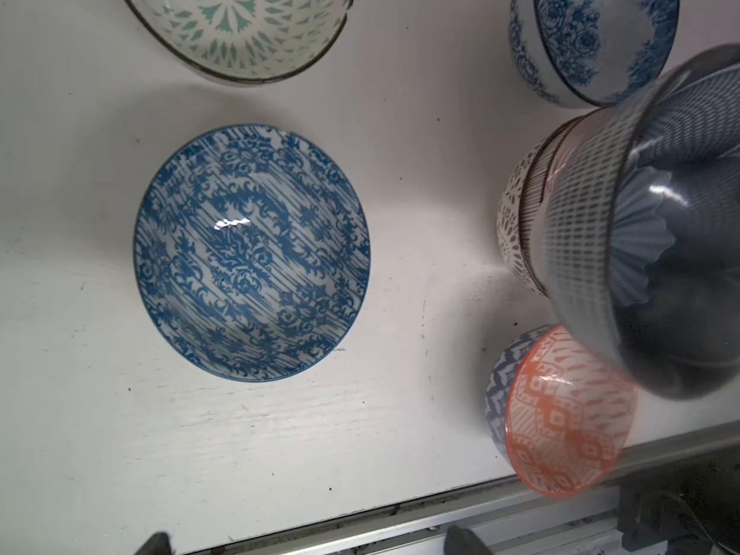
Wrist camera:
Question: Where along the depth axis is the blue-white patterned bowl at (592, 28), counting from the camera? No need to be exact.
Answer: Its depth is about 29 centimeters.

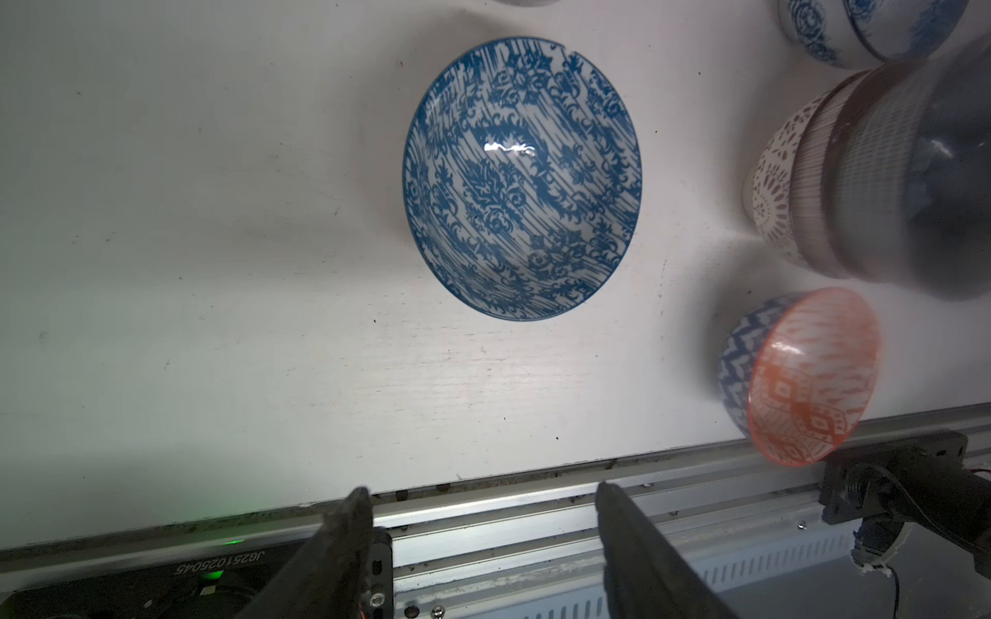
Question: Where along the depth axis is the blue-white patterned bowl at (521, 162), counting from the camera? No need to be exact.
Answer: Its depth is about 20 centimeters.

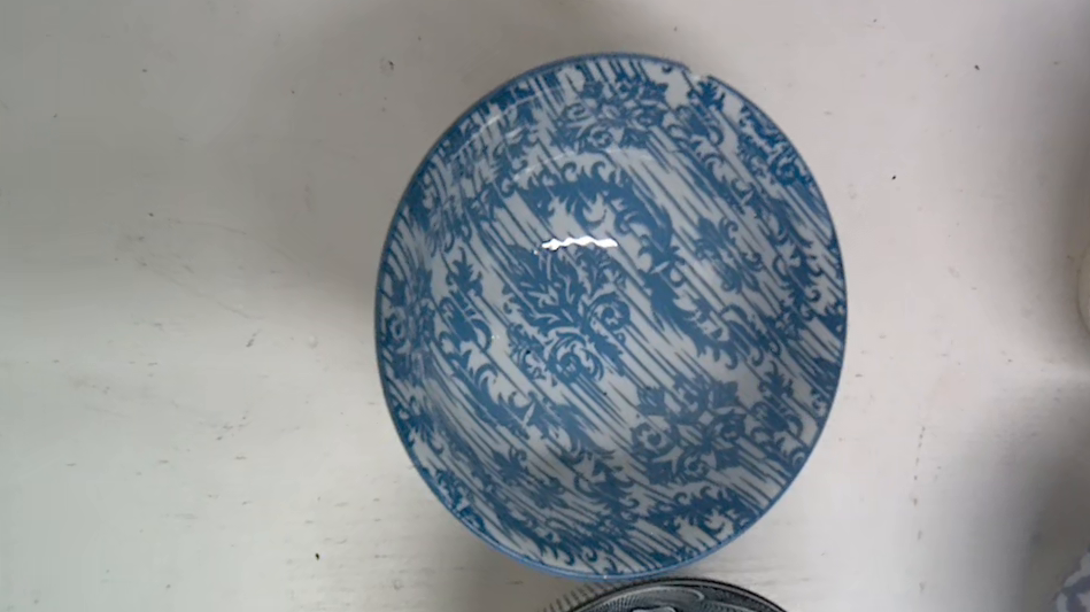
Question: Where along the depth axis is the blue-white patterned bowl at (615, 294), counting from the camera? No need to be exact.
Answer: Its depth is about 23 centimeters.

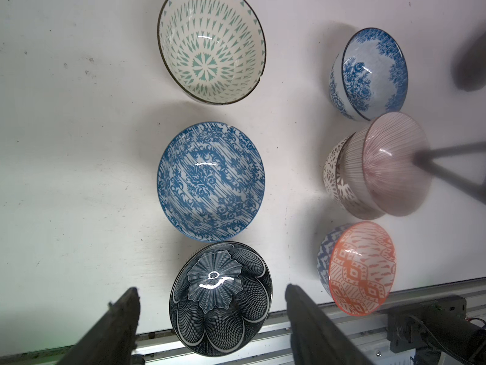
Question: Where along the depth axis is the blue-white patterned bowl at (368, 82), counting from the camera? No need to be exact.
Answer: Its depth is about 32 centimeters.

